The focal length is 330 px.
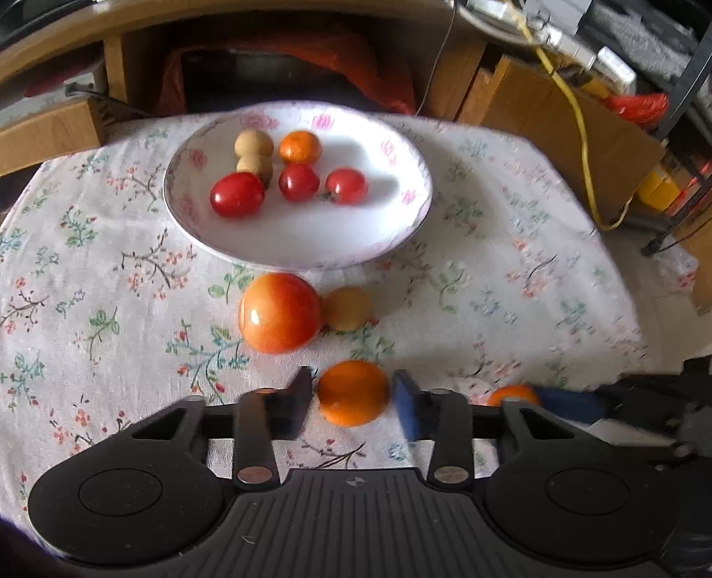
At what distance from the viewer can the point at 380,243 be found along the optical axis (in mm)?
205

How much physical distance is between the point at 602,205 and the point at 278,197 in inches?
23.00

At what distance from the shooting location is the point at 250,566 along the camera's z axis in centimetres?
3.6

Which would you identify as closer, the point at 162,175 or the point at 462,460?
the point at 462,460

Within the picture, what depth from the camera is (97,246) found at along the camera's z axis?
0.590 feet

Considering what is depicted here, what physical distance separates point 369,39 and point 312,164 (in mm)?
325

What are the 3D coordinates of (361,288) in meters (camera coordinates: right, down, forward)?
(0.004, -0.007, 0.205)

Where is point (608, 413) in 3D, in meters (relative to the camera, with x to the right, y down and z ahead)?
(0.132, 0.059, 0.128)

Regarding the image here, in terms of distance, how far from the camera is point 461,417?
0.279 feet

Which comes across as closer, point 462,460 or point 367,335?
point 462,460

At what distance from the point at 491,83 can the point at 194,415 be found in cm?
41.4

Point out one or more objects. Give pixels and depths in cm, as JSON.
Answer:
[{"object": "white plate", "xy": [401, 222], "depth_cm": 21.1}, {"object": "flowered cloth", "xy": [490, 276], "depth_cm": 22.9}, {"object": "small orange", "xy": [353, 392], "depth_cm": 14.5}, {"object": "tan fruit", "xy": [346, 308], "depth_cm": 18.0}, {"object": "big tomato", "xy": [279, 312], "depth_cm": 14.8}]

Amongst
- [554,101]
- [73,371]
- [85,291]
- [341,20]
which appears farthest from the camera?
[341,20]

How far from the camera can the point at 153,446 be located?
0.063 metres

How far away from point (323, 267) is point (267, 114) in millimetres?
171

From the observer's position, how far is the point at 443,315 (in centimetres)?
20.7

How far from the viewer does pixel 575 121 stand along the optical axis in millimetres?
322

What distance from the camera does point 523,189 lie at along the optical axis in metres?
0.294
